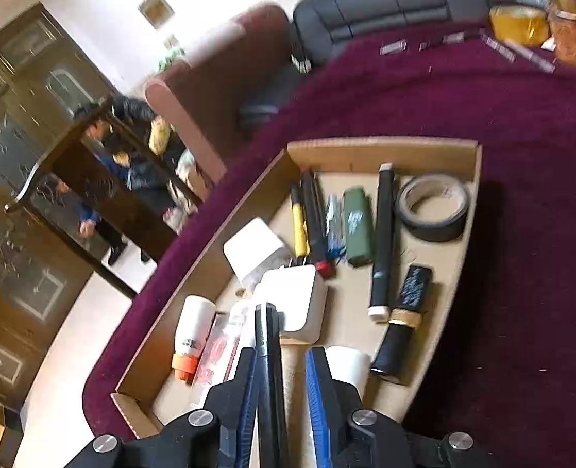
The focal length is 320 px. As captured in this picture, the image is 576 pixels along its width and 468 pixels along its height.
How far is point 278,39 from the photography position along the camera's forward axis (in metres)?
1.491

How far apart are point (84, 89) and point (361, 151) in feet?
10.519

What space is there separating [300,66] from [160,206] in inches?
42.17

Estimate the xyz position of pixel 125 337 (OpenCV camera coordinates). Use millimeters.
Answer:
(-178, 109, 301)

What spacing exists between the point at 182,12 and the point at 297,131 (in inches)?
83.57

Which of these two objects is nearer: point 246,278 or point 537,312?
point 537,312

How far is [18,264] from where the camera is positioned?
1985mm

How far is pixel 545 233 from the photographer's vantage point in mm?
163

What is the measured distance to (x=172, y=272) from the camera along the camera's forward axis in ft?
1.094

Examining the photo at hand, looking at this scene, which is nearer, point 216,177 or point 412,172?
point 412,172

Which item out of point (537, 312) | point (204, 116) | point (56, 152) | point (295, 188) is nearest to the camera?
point (537, 312)

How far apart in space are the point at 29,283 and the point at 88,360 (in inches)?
43.85

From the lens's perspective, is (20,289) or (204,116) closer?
(204,116)

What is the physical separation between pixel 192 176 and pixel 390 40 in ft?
4.084

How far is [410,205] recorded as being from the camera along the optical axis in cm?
22.2

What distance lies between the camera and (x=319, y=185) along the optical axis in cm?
30.7

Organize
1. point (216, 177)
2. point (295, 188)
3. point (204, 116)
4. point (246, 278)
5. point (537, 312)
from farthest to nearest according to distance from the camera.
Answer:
point (216, 177) > point (204, 116) > point (295, 188) > point (246, 278) > point (537, 312)

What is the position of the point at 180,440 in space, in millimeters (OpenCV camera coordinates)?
(-26, 49, 62)

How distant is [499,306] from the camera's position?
0.502ft

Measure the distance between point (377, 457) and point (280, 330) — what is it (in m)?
0.136

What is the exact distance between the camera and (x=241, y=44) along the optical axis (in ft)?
4.369

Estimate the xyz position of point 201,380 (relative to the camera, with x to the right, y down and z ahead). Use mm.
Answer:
(-65, 109, 215)

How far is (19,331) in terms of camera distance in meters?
1.956
